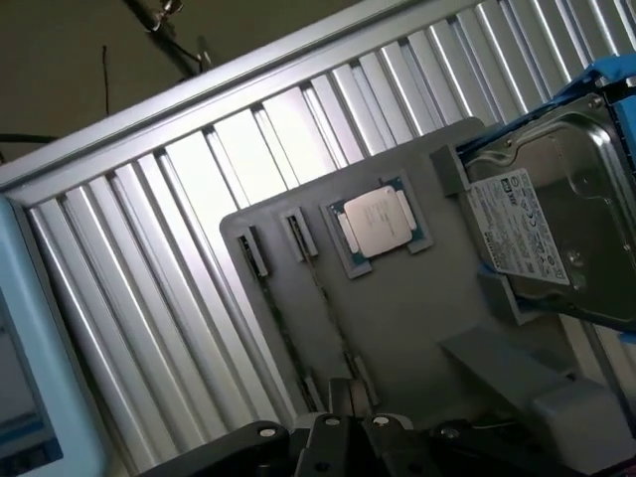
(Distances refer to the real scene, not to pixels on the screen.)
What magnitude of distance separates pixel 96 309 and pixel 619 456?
1.032 ft

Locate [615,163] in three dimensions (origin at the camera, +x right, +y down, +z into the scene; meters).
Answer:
(0.108, -0.029, 0.139)

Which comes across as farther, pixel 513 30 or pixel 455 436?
pixel 513 30

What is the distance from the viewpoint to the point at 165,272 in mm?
289

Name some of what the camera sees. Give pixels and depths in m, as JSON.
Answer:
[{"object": "gray holder", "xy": [417, 318], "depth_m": 0.286}, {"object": "processor chip", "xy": [378, 222], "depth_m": 0.271}, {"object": "labelled hard drive", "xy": [556, 224], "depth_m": 0.180}]

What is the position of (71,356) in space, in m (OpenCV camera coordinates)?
(-0.167, 0.077, 0.262)

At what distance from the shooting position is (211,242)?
290 millimetres

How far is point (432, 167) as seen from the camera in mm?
284

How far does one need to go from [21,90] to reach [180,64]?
3.070 ft

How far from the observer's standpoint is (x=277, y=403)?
0.294m

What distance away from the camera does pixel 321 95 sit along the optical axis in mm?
290

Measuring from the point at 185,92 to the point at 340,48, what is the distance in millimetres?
119

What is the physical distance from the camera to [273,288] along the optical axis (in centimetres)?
28.4

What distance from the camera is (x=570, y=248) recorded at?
7.04 inches

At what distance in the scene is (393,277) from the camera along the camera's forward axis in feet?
0.936

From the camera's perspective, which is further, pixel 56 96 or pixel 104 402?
pixel 56 96

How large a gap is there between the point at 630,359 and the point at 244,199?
0.319 meters

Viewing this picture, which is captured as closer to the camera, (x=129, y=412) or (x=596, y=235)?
(x=596, y=235)
